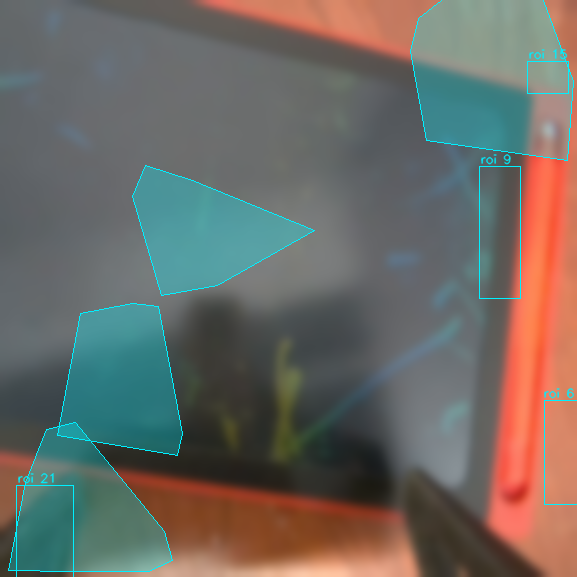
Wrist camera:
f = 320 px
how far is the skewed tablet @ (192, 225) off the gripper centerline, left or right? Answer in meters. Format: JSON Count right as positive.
{"right_m": -0.017}
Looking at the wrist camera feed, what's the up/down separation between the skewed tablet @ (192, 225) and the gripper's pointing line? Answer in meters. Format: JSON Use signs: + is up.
{"up_m": 0.061}
